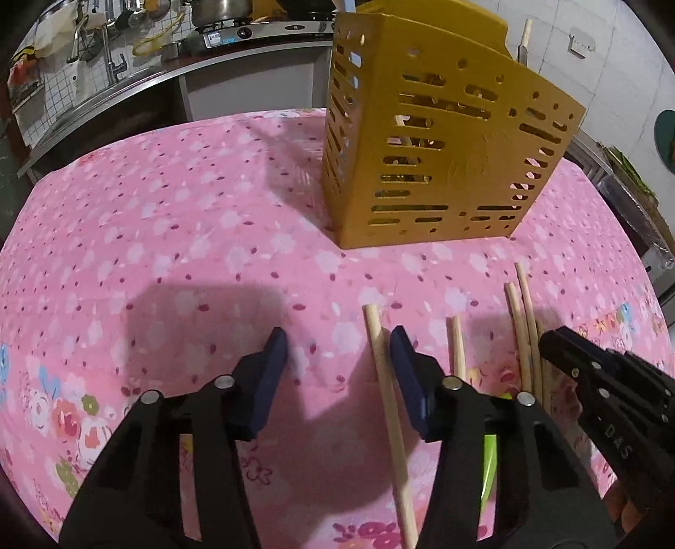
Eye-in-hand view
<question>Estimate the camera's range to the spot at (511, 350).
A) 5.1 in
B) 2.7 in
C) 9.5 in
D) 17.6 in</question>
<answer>A)</answer>
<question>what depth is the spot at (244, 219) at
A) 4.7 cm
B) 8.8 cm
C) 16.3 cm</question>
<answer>C)</answer>
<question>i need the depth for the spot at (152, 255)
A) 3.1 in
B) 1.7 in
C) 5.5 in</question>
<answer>C)</answer>
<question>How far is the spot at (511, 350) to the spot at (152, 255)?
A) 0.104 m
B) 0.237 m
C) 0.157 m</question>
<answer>B)</answer>
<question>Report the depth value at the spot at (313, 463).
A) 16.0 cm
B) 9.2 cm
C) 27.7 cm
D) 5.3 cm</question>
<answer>B)</answer>
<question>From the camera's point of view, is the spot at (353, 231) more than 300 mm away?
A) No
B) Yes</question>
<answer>A)</answer>
